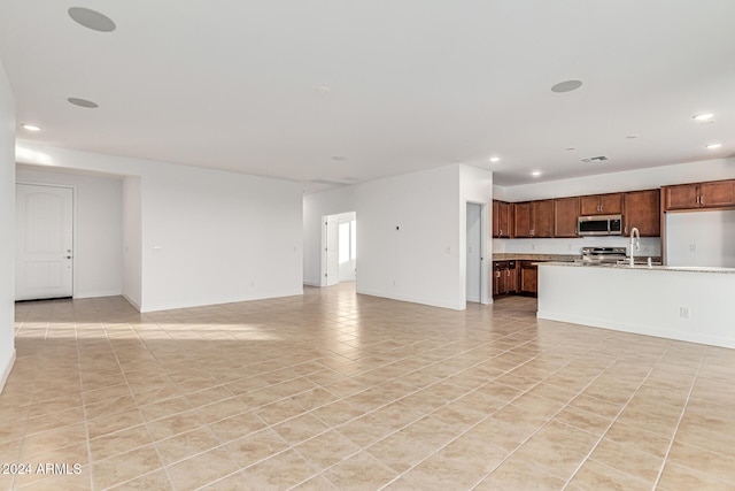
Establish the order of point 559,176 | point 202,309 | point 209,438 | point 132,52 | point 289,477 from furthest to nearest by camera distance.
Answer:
point 559,176 > point 202,309 > point 132,52 > point 209,438 > point 289,477

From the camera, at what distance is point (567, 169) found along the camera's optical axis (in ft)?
24.1

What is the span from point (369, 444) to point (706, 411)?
2.56 meters

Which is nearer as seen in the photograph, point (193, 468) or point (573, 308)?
point (193, 468)

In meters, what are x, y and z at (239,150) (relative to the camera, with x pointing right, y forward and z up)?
(-2.03, 5.84, 1.51)

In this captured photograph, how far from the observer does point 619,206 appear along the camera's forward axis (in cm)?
735

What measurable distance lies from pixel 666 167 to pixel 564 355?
5.33 meters

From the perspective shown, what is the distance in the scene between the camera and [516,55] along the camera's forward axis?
2854 millimetres

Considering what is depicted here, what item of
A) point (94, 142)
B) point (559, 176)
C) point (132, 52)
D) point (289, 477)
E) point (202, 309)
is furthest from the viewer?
point (559, 176)

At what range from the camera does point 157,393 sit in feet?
9.95

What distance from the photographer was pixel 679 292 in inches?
187

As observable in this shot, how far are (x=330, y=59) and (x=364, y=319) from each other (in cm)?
409

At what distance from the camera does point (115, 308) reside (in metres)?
6.77

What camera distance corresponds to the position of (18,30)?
2582 mm

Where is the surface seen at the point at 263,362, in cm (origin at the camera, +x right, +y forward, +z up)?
(-108, 382, -122)

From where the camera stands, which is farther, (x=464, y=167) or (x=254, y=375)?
(x=464, y=167)

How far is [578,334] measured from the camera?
5.01 m

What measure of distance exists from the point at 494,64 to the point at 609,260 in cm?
619

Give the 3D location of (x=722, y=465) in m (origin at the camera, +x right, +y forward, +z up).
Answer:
(2.00, 2.07, -1.24)

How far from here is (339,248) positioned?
11.6m

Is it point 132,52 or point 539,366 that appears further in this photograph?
point 539,366

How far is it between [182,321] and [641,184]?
347 inches

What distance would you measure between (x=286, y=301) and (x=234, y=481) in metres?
5.89
